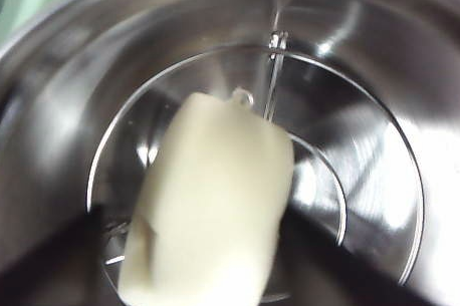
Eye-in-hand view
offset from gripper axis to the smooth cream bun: 0.4cm right, 0.9cm up
